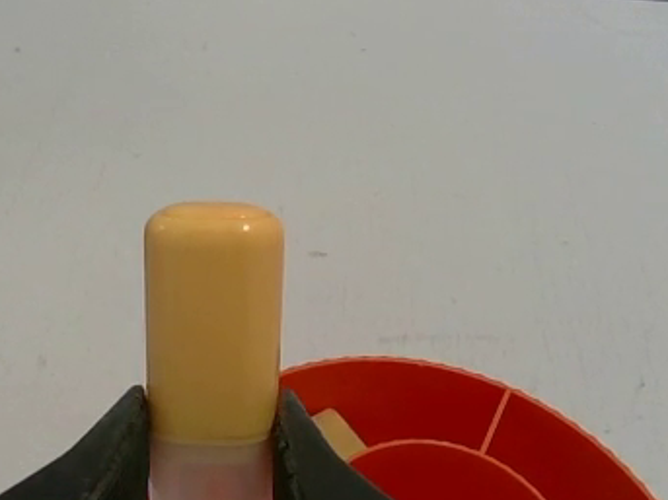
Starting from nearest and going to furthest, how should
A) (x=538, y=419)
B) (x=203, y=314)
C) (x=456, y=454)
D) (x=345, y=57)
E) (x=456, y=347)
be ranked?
(x=203, y=314) < (x=456, y=454) < (x=538, y=419) < (x=456, y=347) < (x=345, y=57)

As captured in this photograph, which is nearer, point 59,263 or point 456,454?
point 456,454

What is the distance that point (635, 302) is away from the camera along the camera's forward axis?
0.400 meters

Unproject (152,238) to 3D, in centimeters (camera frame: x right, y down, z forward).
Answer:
(-3.1, -0.2, 12.7)

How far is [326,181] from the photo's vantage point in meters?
0.440

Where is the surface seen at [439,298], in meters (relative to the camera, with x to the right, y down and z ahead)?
(0.051, 0.025, 0.384)

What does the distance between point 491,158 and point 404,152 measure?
0.172 feet

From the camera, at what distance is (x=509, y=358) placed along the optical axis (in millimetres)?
362

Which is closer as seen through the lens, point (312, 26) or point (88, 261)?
point (88, 261)

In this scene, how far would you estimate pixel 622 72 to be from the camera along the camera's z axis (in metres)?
0.563

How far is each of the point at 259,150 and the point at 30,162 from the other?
5.21 inches

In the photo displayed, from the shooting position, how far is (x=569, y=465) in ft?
0.714

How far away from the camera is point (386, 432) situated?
23.7 cm

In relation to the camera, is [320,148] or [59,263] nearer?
[59,263]

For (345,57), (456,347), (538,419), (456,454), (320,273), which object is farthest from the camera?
(345,57)

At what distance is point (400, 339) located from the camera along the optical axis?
0.362 m

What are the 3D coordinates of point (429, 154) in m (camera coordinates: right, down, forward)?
(0.055, -0.056, 0.469)

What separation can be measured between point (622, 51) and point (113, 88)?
36.0cm

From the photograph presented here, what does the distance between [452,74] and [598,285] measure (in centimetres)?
19.7

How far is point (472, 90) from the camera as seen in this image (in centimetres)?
52.6

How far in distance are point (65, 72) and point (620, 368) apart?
1.224ft

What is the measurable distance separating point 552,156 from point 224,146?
0.196 m

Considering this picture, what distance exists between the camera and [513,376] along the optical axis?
35.5 cm
